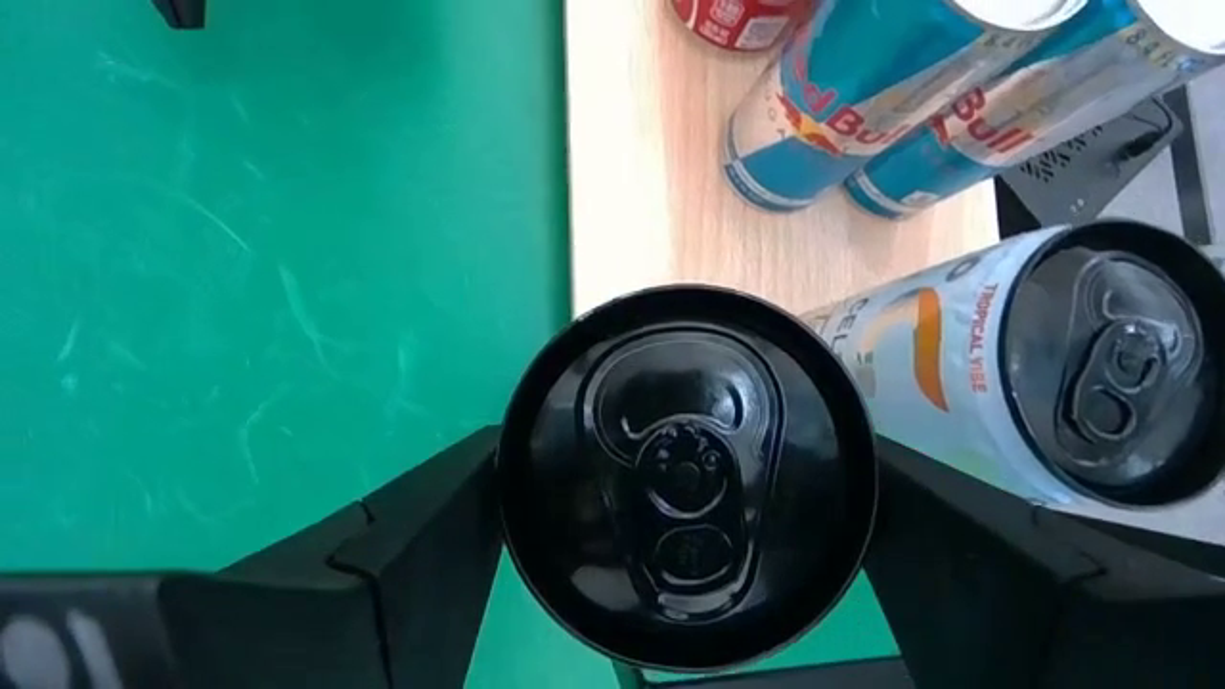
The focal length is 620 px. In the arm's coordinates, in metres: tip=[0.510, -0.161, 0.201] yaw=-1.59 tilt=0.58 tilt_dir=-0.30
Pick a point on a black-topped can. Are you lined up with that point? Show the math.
Black-topped can: pixel (686, 456)
Spot straight below the gripper: (680, 452)
Offset right in the image ≈ -0.004 m
Offset up in the image ≈ -0.001 m
Image right, in the arm's axes = (cos(yaw), sin(yaw)) = (cos(-1.59), sin(-1.59)) = (-0.019, -1.000)
Image up, in the arm's axes = (-sin(yaw), cos(yaw)) = (1.000, -0.019)
Move = offset right × image right + offset up × image up = -0.004 × (-0.019, -1.000) + (-0.001) × (1.000, -0.019) = (-0.001, 0.004) m
New position = tip + move = (0.510, -0.161) + (-0.001, 0.004) = (0.509, -0.157) m
Length of the move = √((-0.001)² + 0.004²) = 0.004 m
Lined up (within 0.02 m)? 0.004 < 0.02, so yes
